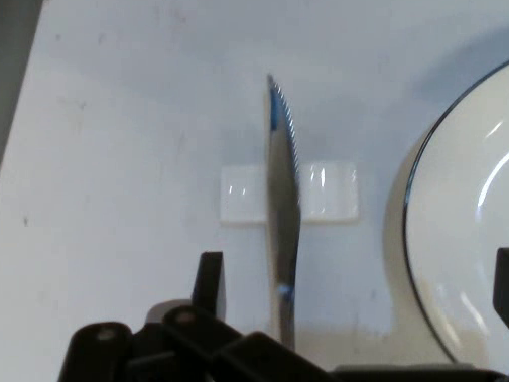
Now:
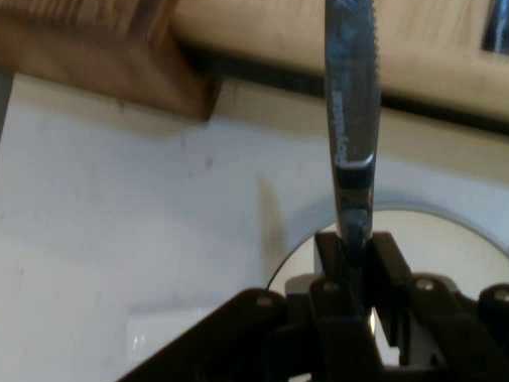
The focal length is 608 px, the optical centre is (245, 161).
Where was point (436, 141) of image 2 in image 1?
out of view
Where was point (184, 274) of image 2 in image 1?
[298, 125]
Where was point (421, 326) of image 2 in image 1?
on the gripper
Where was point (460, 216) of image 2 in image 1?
out of view
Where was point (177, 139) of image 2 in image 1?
out of view
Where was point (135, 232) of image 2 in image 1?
[232, 68]
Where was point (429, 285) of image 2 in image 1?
on the gripper
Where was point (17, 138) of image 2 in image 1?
out of view
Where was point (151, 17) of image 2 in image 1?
out of view
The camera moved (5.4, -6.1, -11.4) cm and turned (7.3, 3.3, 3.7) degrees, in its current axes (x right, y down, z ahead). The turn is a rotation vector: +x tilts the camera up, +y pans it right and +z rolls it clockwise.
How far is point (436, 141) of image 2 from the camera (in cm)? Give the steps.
Same point in image 1: out of view, so can't triangulate
Estimated depth ~ 43.6 cm
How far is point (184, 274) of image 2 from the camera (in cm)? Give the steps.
Same point in image 1: (298, 125)
Lens distortion: small
Without the rotation = (298, 125) rotated by (-7.3, -3.3, -3.7) degrees = (263, 200)
Parallax in x = 263 - 184 = 79 px
Pixels from centre = 263 - 245 = 18 px
Depth = (focal length * move right - pixels from centre * move ahead) / parallax = (608 * 5.4 - 18 * (-11.4)) / 79 = (3283.2 - (-205.2)) / 79 = 3488.4 / 79 = 44.2 cm
